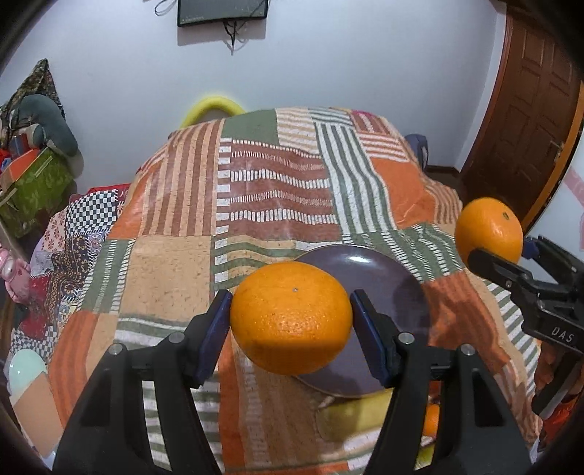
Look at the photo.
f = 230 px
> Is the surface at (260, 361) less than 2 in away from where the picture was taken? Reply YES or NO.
NO
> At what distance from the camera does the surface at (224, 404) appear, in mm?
169
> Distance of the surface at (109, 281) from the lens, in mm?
220
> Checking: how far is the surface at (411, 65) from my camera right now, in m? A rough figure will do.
0.95
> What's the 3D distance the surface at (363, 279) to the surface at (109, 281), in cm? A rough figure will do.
34
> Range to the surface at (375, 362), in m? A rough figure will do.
0.07
